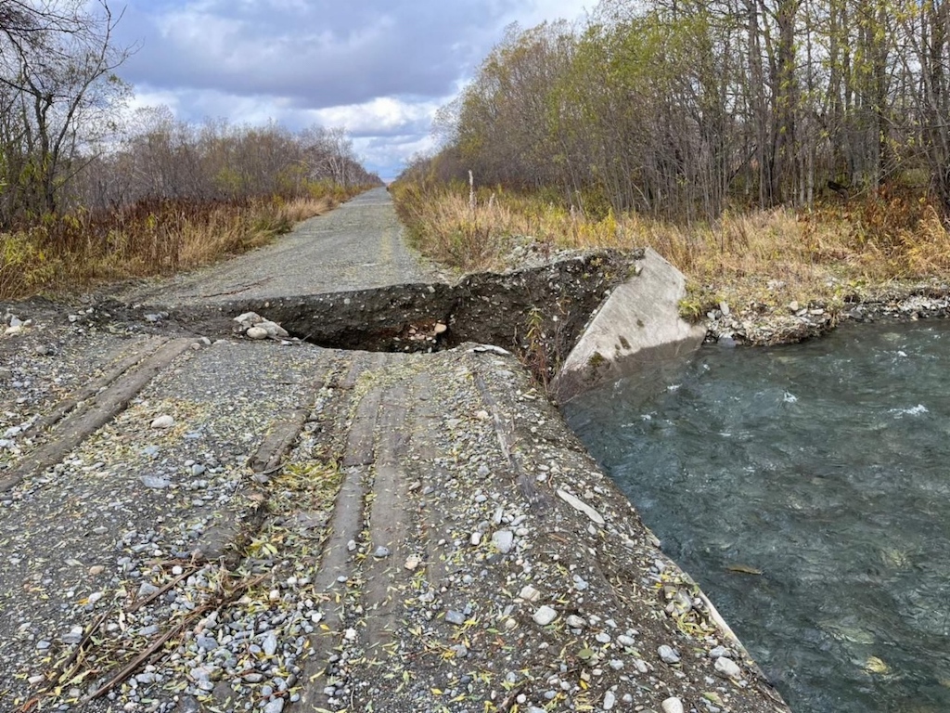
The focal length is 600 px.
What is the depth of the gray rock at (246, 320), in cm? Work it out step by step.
Edge pixels: (233, 321), (264, 319)
Actual size ≈ 34.1 cm
Apparent size = sqrt((264 - 233)^2 + (321 - 319)^2) = 31 px
Depth = focal length * actual size / apparent size = 600 * 34.1 / 31 = 660.0 cm
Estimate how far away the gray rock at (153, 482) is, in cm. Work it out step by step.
Edge pixels: (140, 480), (170, 483)
Actual size ≈ 16.1 cm
Apparent size = sqrt((170 - 140)^2 + (483 - 480)^2) = 30 px
Depth = focal length * actual size / apparent size = 600 * 16.1 / 30 = 322.0 cm
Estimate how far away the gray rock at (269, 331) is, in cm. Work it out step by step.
Edge pixels: (249, 332), (288, 334)
Actual size ≈ 42.2 cm
Apparent size = sqrt((288 - 249)^2 + (334 - 332)^2) = 39 px
Depth = focal length * actual size / apparent size = 600 * 42.2 / 39 = 649.2 cm
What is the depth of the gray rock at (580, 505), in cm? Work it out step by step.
Edge pixels: (556, 490), (604, 523)
Actual size ≈ 30.0 cm
Apparent size = sqrt((604 - 556)^2 + (523 - 490)^2) = 58 px
Depth = focal length * actual size / apparent size = 600 * 30.0 / 58 = 310.3 cm
